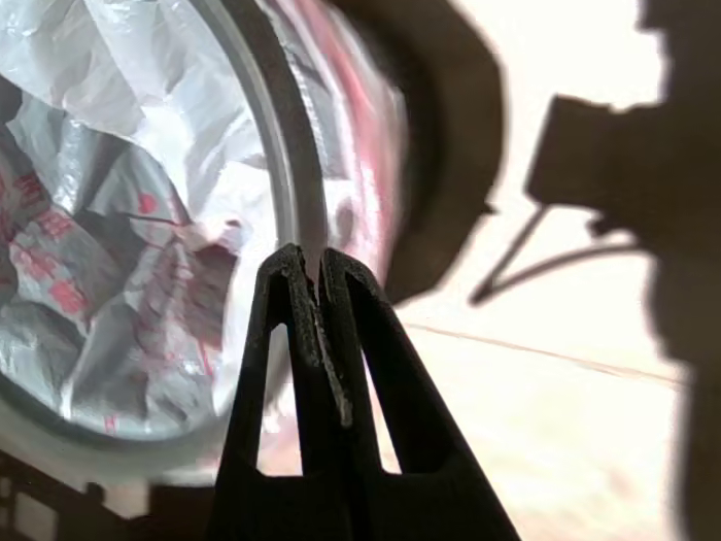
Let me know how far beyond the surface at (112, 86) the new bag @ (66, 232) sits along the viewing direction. ~0.048 m
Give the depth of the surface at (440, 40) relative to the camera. ~0.475 m
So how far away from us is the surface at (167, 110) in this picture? ~0.314 m
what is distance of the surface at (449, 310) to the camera ~0.516 m
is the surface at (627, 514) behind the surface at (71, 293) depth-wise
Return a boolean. True
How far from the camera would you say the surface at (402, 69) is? ~0.488 m
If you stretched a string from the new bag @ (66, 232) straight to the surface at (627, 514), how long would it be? ~0.431 m
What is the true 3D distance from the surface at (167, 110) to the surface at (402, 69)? ~0.221 m
